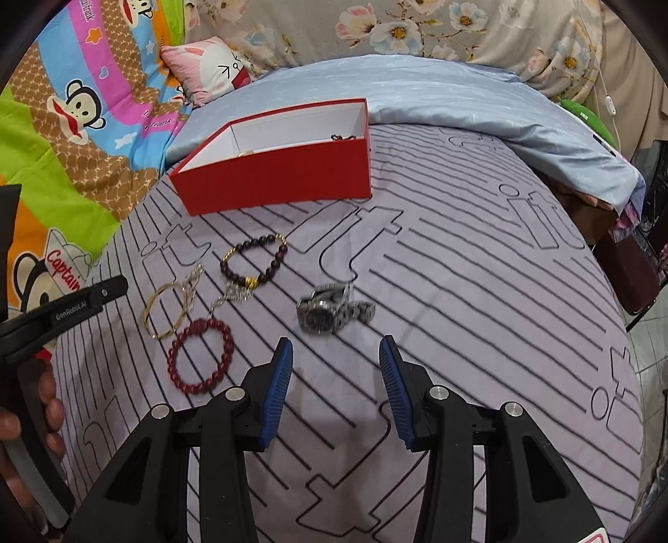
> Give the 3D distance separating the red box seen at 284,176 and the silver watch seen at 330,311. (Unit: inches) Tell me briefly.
~5.9 in
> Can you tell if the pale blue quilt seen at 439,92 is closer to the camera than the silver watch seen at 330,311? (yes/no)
No
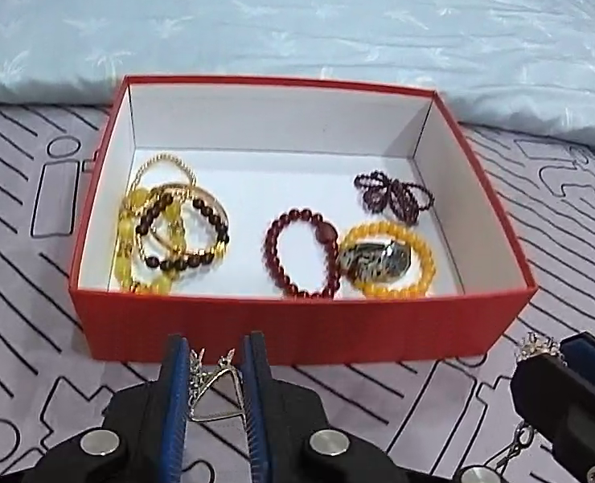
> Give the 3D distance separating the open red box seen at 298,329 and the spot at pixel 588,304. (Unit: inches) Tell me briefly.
~9.1 in
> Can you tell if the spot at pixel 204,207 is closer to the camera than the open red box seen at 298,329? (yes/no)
No
